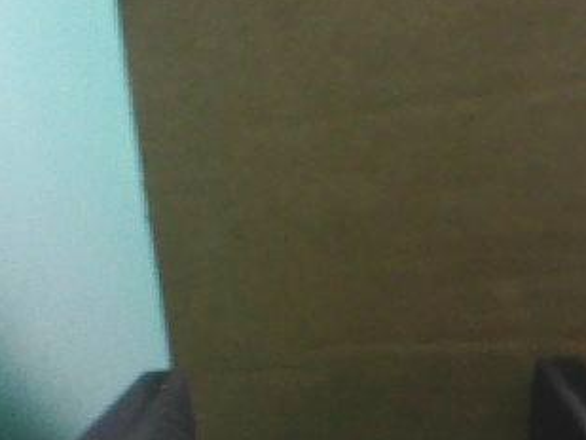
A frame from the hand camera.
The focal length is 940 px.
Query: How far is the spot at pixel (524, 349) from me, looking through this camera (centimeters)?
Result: 12.1 cm
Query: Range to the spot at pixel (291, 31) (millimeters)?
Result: 128 mm
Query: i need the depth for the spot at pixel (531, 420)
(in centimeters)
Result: 11.5 cm
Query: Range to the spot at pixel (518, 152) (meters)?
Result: 0.117 m
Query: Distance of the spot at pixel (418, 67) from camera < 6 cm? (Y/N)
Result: N
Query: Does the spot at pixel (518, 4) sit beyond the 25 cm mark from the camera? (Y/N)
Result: N
